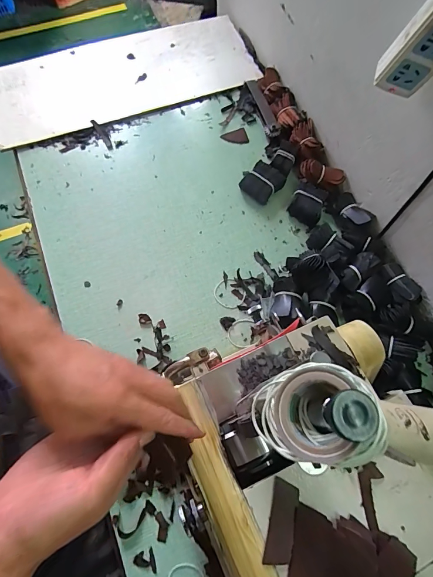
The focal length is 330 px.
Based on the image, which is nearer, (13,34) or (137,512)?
(137,512)

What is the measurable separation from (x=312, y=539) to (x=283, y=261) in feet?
1.277

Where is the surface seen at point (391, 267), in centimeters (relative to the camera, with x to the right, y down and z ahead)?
(28.9, -3.4, 55.1)

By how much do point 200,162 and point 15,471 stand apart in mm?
564

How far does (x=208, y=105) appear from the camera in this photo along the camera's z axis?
2.265 feet

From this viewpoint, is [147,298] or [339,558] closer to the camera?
[339,558]

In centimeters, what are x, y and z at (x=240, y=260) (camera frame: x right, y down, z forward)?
(4.1, -4.8, 57.5)

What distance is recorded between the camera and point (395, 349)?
1.615 feet

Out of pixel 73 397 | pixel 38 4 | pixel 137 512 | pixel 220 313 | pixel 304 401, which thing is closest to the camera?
pixel 304 401

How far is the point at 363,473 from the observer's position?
0.338 m

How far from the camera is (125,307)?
537mm

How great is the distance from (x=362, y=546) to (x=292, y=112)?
2.215ft

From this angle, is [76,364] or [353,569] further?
[353,569]

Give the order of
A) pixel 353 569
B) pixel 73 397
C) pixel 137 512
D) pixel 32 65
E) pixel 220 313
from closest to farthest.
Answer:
pixel 73 397 < pixel 353 569 < pixel 137 512 < pixel 220 313 < pixel 32 65

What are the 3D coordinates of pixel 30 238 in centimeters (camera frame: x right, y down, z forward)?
(-79.1, -21.0, 141.5)

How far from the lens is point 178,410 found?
29.5 cm

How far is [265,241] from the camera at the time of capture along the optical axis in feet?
1.938

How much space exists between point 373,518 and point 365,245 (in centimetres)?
39.2

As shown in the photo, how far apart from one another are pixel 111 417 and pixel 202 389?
12.6cm

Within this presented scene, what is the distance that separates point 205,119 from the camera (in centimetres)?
67.9

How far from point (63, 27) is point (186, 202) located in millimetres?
2119

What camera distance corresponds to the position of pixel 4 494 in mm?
242

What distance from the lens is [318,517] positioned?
1.049 ft
